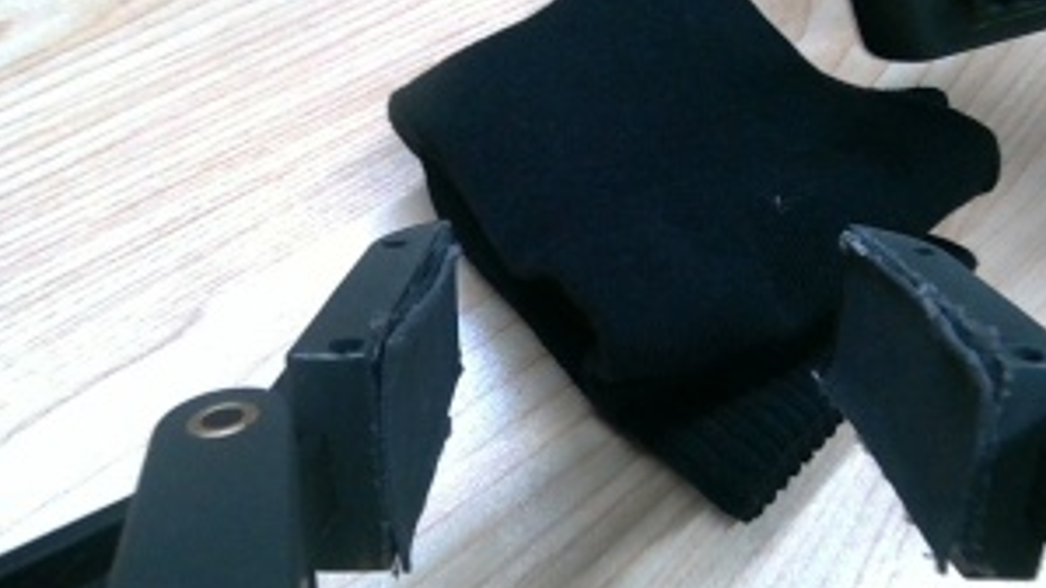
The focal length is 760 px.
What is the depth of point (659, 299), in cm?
11.3
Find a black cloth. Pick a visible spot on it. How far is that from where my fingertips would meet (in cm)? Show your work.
Where the fingertips would meet: pixel (638, 289), depth ≈ 11.4 cm
Black cloth: pixel (659, 162), depth ≈ 13.5 cm
Ahead = object depth − fingertip depth = 13.5 − 11.4 = 2.1 cm
Right of the fingertips ≈ 0.5 cm
Down from the fingertips ≈ -2.1 cm
Total distance = √(ahead² + right² + down²) = √(2.1² + 0.5² + (-2.1)²) = 3.0 cm
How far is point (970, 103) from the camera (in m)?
0.201
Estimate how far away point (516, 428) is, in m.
0.135
